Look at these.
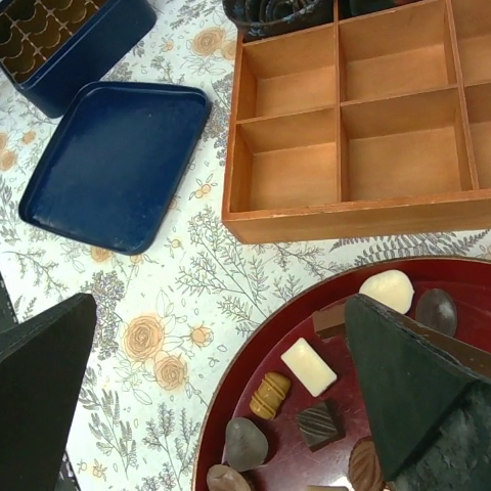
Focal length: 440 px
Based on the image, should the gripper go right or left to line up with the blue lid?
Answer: Left.
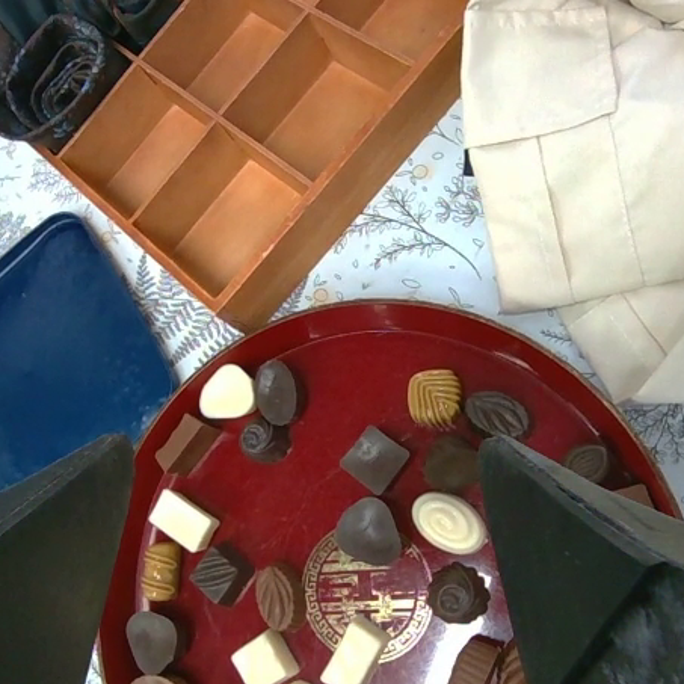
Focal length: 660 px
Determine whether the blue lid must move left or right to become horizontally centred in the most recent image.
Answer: Right.
